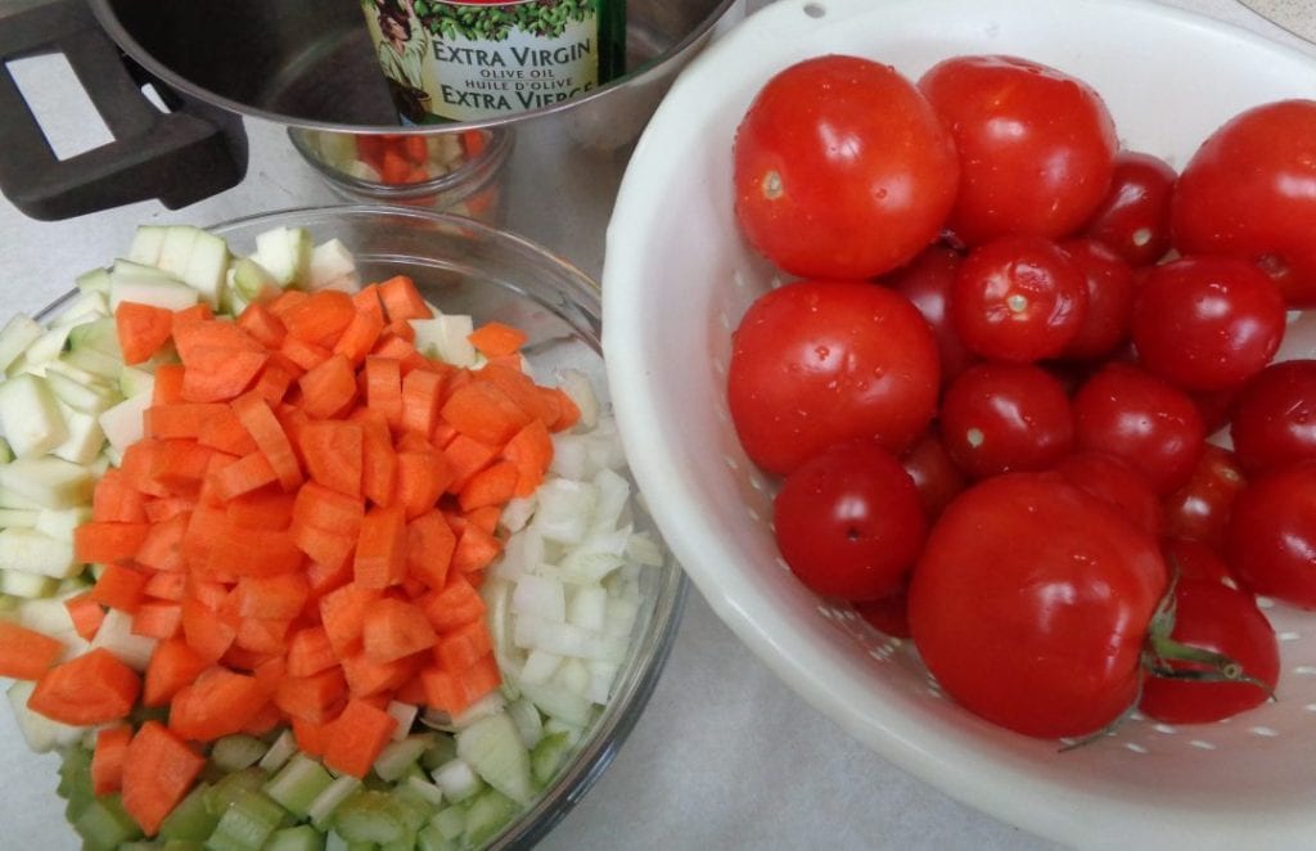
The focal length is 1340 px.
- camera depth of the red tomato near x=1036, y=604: 34.5 cm.
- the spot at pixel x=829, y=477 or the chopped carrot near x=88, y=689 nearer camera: The spot at pixel x=829, y=477.
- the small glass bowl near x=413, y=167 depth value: 50.1 cm.
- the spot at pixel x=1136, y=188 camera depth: 43.6 cm.
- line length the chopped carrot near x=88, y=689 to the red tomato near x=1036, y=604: 30.5 cm.
